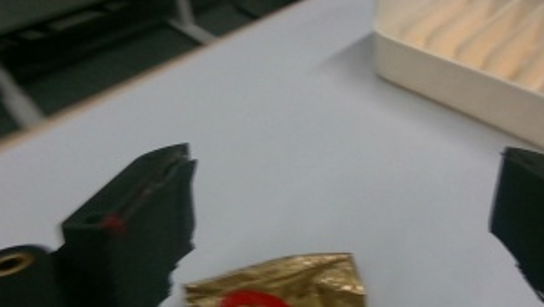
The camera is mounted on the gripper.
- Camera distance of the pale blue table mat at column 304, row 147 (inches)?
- I'd estimate 12.5 inches.
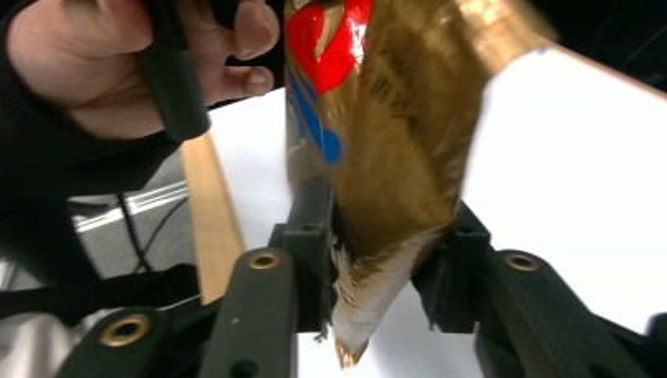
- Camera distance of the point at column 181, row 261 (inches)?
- I'd estimate 47.6 inches.
